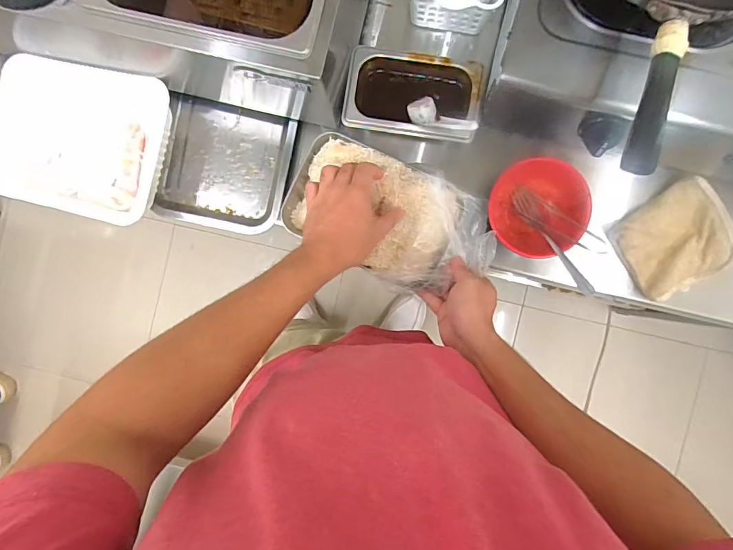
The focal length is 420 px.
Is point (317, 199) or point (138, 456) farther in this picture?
point (317, 199)

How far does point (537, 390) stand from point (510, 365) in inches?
1.52

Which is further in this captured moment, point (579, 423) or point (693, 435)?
point (693, 435)

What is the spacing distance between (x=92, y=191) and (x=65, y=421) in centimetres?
45.9

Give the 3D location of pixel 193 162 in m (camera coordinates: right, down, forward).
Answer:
(-0.258, -0.168, 0.628)

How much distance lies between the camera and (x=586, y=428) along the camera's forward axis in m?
0.411

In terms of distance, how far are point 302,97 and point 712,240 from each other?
590 millimetres

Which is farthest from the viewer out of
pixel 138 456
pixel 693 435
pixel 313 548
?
pixel 693 435

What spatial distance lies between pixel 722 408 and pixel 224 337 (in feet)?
5.320

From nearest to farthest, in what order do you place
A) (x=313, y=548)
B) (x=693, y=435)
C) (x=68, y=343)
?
1. (x=313, y=548)
2. (x=693, y=435)
3. (x=68, y=343)

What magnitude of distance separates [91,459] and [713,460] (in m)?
1.733

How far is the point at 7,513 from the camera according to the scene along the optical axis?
0.691ft

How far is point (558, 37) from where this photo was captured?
0.489 metres

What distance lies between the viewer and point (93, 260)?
179.8 centimetres

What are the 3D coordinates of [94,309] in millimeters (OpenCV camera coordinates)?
(-1200, 150, 1859)

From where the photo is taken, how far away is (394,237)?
556 mm

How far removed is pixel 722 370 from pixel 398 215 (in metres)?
1.378

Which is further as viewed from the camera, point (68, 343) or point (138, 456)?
point (68, 343)

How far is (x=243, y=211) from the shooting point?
0.624m

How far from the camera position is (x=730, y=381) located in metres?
1.311

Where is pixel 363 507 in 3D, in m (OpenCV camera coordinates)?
(-0.002, 0.123, 0.222)

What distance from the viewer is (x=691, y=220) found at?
1.889ft

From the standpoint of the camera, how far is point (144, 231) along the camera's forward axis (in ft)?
6.593
